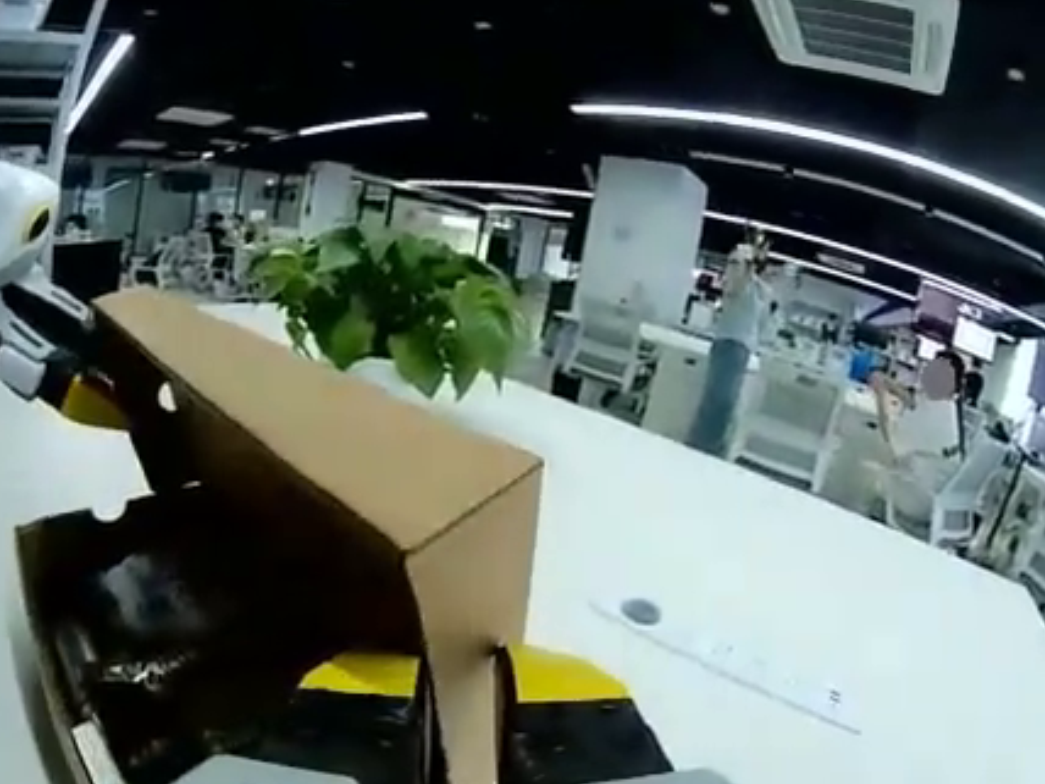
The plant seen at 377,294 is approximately 16cm in width.
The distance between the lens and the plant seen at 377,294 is 62cm.
